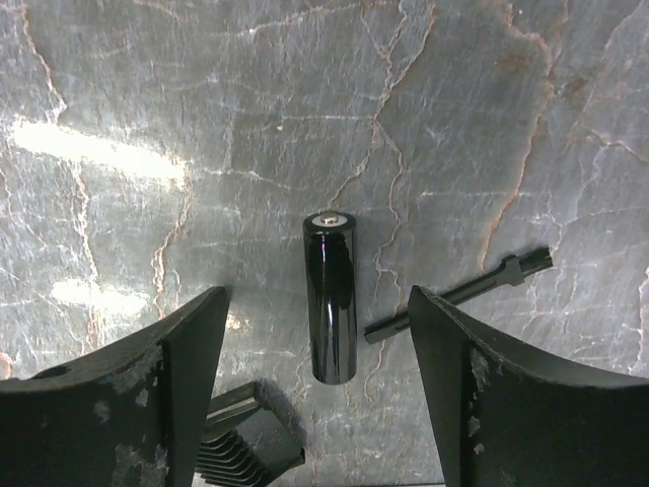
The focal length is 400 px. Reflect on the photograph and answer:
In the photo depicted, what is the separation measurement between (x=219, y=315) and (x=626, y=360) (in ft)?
0.619

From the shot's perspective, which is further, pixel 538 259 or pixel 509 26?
pixel 538 259

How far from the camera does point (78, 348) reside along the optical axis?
0.518ft

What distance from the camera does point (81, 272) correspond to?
0.144 m

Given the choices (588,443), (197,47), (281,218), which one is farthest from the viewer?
(281,218)

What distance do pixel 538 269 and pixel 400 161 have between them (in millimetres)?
75

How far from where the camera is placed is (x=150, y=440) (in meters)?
0.086

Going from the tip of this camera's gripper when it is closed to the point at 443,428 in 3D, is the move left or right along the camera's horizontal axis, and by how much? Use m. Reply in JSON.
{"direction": "right", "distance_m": 0.037}

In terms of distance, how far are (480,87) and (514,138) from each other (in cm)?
2.2

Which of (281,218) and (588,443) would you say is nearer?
(588,443)

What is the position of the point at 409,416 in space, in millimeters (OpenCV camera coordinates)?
(42, 83, 189)

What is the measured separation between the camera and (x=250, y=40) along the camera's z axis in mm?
117

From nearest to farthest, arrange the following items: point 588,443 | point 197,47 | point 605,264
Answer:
point 588,443
point 197,47
point 605,264

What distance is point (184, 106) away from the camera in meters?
0.123

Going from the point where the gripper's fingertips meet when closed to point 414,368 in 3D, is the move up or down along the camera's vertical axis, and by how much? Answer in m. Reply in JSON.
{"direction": "down", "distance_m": 0.035}

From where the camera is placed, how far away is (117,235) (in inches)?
5.49

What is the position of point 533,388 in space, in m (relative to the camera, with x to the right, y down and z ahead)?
(0.035, 0.024, 0.066)

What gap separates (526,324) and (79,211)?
7.17 inches

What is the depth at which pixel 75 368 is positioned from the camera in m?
0.080

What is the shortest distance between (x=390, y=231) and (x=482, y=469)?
82 mm

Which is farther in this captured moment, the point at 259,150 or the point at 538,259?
the point at 538,259

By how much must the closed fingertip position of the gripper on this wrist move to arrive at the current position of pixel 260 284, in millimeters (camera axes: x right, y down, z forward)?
(-22, -5, 4)

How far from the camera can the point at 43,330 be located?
153 mm

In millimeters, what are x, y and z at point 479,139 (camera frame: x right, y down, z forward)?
(54, -36, 136)

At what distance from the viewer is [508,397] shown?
74 millimetres

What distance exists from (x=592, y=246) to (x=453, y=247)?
0.191ft

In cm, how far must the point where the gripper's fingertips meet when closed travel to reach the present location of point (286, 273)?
1.5
